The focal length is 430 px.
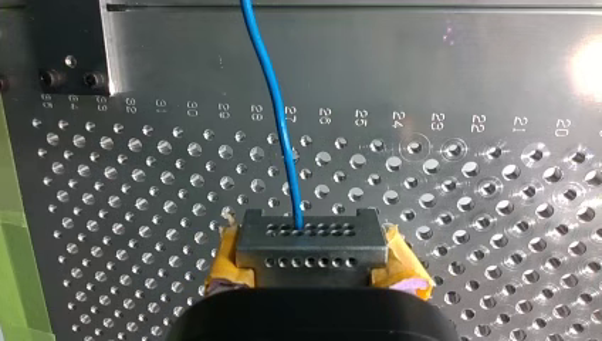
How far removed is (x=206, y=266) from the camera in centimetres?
29.0

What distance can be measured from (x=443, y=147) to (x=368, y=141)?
40 mm

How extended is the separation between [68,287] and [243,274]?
0.861 ft

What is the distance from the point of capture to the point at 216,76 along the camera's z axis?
244 mm

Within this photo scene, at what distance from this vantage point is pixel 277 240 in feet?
0.394

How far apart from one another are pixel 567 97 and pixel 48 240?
0.339m

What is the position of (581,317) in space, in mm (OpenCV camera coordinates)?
(159, 77, 244)

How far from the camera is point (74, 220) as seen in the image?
0.299 metres

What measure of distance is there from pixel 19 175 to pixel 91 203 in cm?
5.6

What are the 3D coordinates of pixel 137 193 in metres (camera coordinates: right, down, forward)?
(-0.109, 0.007, 0.281)

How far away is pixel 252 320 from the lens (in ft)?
0.259

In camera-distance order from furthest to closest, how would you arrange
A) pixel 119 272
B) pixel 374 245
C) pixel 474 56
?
1. pixel 119 272
2. pixel 474 56
3. pixel 374 245

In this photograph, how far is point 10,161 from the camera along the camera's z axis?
0.294 meters

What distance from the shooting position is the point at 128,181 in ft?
0.915

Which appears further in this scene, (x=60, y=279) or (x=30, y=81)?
(x=60, y=279)

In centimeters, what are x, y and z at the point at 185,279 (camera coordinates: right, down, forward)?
(-8.1, 6.7, 29.6)

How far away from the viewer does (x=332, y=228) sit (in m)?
0.125

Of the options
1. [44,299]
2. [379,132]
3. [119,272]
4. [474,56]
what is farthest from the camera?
[44,299]

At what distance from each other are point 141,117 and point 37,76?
72 mm

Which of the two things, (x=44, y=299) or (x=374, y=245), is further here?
(x=44, y=299)

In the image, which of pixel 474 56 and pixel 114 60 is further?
pixel 114 60

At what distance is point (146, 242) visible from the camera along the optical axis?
292 millimetres

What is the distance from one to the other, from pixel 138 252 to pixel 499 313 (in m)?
0.235
